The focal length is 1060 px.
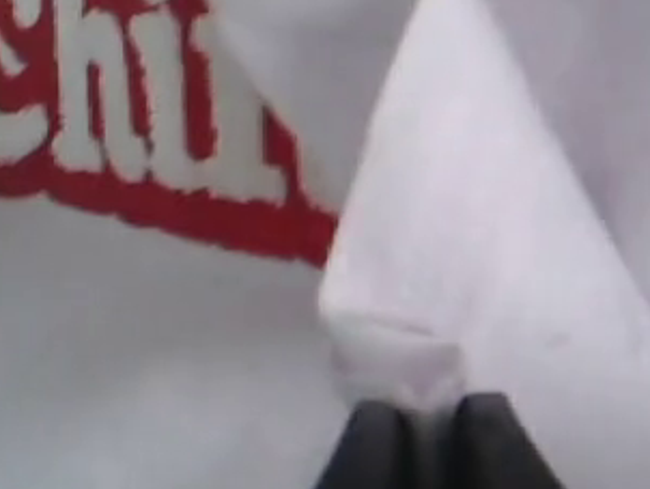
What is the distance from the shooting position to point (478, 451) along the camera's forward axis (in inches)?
4.00

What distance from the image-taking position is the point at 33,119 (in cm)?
30.2

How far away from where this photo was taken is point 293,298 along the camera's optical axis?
23.4 centimetres

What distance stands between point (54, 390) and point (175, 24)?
0.370 ft

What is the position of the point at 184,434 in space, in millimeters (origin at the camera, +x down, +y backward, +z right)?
(47, -271, -34)

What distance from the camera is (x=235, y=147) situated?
23.9 cm

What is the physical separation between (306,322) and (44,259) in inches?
4.11

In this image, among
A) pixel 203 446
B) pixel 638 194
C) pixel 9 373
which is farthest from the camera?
pixel 9 373

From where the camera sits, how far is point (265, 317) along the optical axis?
0.793 ft

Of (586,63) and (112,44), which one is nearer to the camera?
(586,63)

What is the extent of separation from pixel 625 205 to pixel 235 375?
112 mm

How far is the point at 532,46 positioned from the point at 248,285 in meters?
0.093

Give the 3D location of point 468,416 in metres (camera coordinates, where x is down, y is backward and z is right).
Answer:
(0.018, -0.110, 0.015)

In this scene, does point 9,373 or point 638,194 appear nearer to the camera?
point 638,194

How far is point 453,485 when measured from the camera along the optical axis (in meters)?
0.104

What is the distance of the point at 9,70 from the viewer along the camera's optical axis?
1.009 feet

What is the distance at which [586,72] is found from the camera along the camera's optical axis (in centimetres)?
17.8

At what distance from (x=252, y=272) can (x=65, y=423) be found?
9.2 cm

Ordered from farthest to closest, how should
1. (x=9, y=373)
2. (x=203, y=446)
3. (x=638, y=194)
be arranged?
1. (x=9, y=373)
2. (x=203, y=446)
3. (x=638, y=194)

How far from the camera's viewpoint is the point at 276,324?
0.784 feet

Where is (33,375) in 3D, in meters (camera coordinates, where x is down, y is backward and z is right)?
(0.036, -0.311, -0.081)

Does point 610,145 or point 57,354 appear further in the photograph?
point 57,354
